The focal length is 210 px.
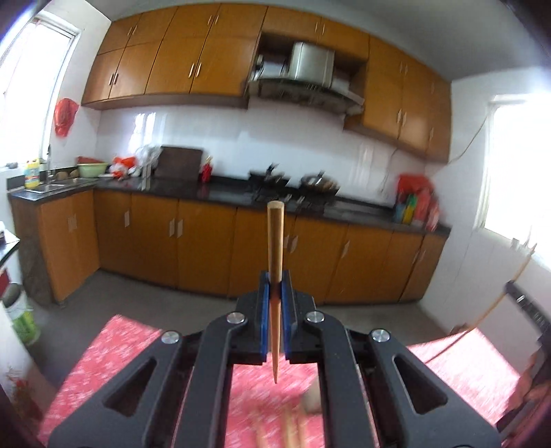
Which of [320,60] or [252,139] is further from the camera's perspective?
[252,139]

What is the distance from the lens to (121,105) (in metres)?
1.375

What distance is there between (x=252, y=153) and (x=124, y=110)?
1461 mm

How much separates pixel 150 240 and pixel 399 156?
2.427m

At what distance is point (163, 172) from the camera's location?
1650mm

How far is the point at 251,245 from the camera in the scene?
1.387 m

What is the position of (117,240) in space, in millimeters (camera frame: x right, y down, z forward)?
(-1201, 120, 1284)

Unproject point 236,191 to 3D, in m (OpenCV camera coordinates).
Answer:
(-0.294, -0.261, 1.603)

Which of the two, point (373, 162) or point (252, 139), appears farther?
point (373, 162)

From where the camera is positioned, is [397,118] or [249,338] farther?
[397,118]

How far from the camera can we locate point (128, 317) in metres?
1.037

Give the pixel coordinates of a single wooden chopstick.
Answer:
(275,241)

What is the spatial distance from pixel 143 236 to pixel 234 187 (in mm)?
828

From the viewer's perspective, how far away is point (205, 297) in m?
1.489

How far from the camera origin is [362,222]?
55.82 inches

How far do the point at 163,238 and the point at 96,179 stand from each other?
906mm

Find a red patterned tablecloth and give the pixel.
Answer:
(103,351)

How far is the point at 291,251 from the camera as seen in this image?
1428 millimetres

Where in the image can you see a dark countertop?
(224,187)

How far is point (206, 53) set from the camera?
1.147 metres
